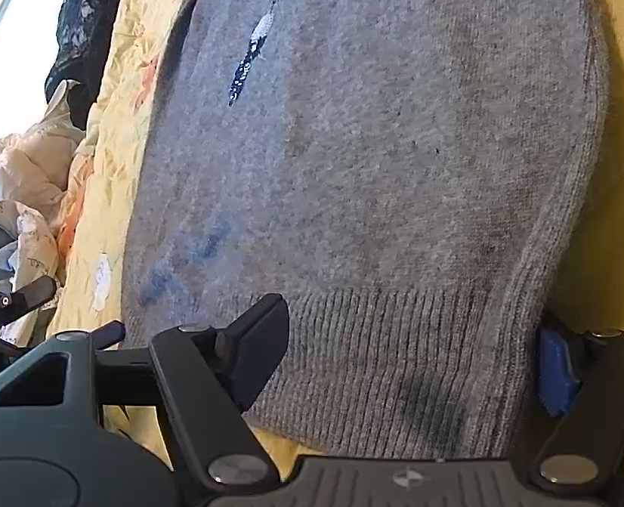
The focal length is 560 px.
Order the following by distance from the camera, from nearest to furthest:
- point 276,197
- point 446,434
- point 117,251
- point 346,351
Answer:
point 446,434
point 346,351
point 276,197
point 117,251

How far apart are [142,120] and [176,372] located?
1.733 feet

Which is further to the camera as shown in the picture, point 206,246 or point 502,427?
point 206,246

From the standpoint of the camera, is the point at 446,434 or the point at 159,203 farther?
the point at 159,203

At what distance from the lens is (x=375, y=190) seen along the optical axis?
8.37 inches

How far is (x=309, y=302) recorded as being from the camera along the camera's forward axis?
9.04 inches

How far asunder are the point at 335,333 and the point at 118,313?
31.6 centimetres

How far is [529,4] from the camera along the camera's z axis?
167 mm

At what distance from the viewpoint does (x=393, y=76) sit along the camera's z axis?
22.2 centimetres

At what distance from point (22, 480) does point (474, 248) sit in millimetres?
142

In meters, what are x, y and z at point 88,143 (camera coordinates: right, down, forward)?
(-0.376, -0.169, 0.873)

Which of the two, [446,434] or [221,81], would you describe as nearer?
[446,434]

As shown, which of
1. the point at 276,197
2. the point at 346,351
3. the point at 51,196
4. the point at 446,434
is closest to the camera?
the point at 446,434

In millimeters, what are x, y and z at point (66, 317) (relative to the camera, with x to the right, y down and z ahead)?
(-302, 85, 644)

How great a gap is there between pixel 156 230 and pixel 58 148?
0.669 metres

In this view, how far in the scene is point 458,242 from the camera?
17.3 centimetres

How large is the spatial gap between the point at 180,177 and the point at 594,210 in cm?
32.5

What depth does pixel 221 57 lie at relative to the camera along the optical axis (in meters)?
0.402

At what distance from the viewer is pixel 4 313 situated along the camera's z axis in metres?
0.347

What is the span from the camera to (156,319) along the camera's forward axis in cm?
38.2

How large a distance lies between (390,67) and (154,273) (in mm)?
241

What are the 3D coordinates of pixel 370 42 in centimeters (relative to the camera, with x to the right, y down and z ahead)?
(2.5, -9.6, 24.4)

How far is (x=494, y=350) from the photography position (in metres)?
0.143
